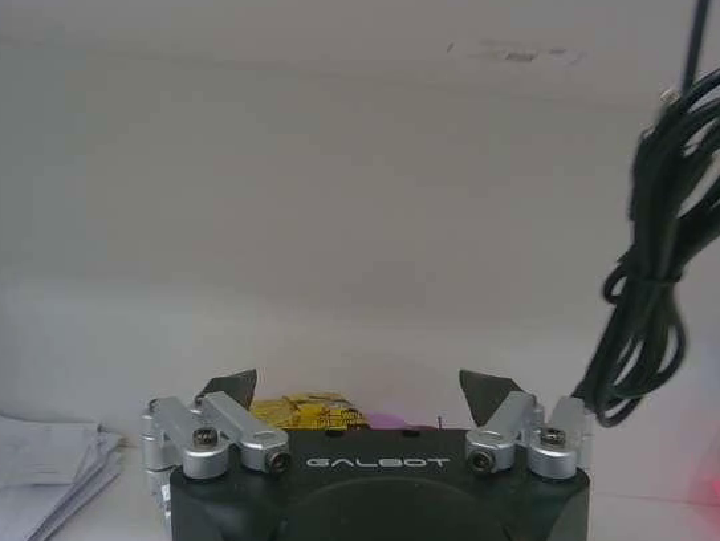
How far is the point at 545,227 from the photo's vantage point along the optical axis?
0.48 meters

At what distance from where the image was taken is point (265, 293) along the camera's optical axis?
1.572 feet

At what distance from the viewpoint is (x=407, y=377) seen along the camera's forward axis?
1.622 feet

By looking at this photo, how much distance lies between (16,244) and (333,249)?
0.29 meters

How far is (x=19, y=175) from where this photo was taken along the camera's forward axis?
0.45 meters

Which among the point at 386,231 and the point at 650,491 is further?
the point at 650,491

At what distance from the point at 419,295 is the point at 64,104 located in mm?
361

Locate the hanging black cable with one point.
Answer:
[653,273]

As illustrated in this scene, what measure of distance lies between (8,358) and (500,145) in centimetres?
49.6

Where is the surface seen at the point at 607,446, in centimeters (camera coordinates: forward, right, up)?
(51.2, 23.9, -17.0)

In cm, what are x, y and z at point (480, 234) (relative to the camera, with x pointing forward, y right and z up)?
(47.9, 10.9, 3.3)

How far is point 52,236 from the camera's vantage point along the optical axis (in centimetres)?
45.8

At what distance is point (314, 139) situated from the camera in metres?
0.46

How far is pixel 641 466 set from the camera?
51.1cm

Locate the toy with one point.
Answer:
(301,410)

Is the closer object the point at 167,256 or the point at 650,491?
the point at 167,256

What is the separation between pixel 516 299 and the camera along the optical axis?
48.6 centimetres

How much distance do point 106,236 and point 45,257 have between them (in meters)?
0.06
